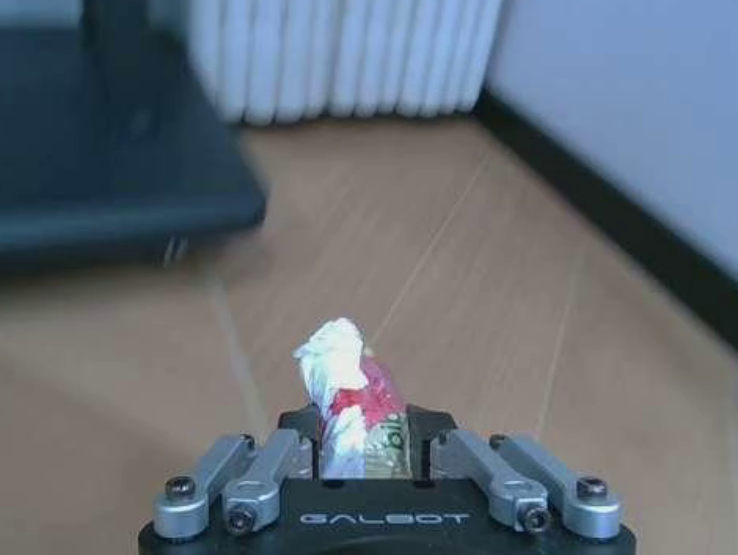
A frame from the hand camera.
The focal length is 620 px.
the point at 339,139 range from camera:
800 millimetres
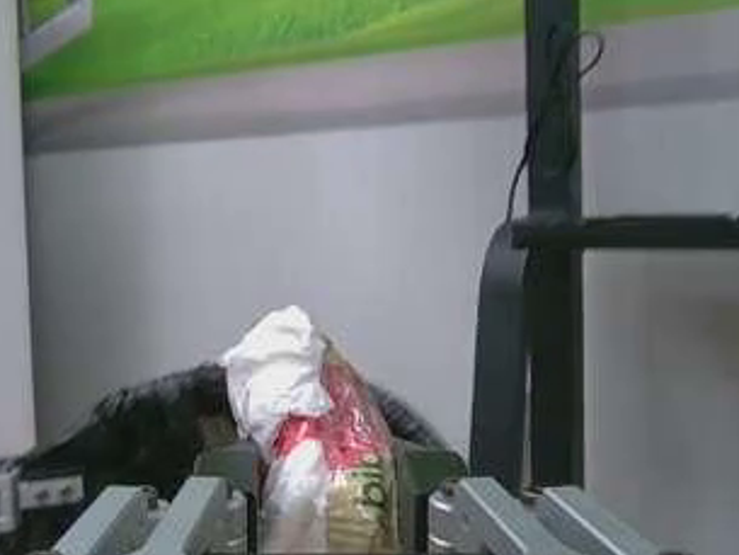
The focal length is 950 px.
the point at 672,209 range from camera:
975 millimetres
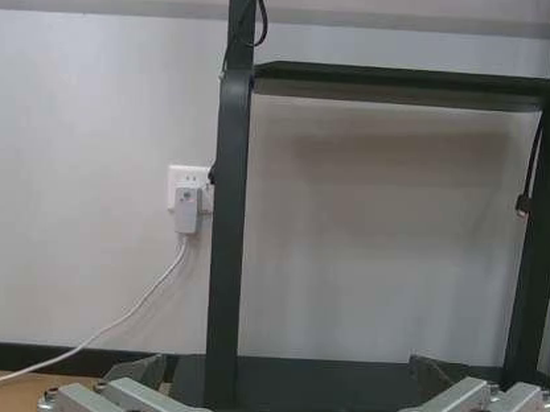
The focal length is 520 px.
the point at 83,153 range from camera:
962 millimetres
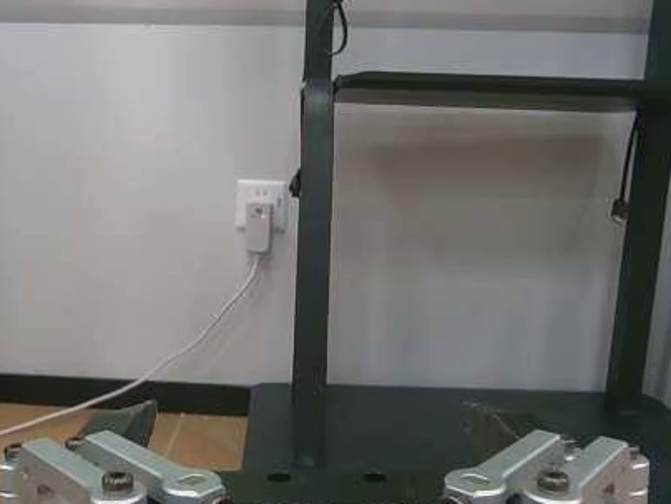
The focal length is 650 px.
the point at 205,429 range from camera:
1135 millimetres
